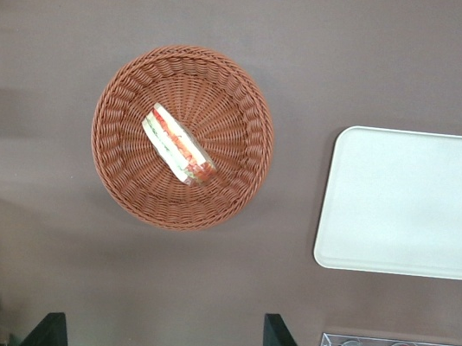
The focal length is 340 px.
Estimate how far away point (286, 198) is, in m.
0.614
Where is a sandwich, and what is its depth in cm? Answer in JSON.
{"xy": [177, 144], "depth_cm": 49.5}
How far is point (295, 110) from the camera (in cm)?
57.3
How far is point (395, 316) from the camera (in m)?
0.673
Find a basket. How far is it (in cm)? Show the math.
Position in the image: (121, 163)
Opposite edges: (182, 46), (182, 229)
Span in the image = 229 - 46 = 183 px
Real span ≈ 28.9 cm
Depth = focal length * real span / span in the image = 340 * 28.9 / 183 = 53.7 cm
